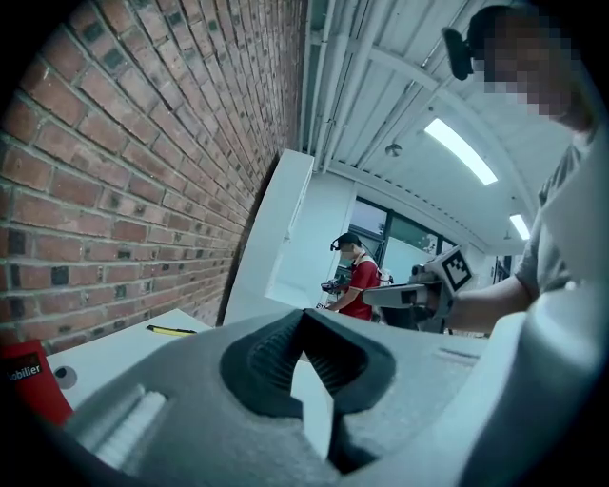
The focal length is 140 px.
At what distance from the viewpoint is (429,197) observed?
2290mm

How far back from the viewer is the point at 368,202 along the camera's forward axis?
2807 millimetres

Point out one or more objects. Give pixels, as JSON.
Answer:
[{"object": "knife", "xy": [171, 331]}]

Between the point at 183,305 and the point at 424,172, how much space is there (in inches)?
125.27

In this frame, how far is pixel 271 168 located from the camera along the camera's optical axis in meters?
1.138

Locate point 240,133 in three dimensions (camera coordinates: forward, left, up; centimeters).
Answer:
(54.4, 29.9, 51.1)

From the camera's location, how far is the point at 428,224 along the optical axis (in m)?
2.782

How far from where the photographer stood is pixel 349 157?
7.170 feet

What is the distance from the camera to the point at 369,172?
2378 mm

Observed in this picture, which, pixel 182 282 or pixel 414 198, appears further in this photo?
pixel 414 198

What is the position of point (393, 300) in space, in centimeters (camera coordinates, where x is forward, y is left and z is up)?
(18.6, -13.3, -8.7)

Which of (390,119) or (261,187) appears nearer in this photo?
(261,187)

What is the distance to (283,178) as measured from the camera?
104.6 cm

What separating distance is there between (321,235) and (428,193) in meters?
2.319

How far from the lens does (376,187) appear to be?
239.4 centimetres

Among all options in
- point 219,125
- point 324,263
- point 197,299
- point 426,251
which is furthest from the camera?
point 426,251

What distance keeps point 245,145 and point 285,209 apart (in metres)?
0.510

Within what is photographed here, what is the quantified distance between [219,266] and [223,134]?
724 mm
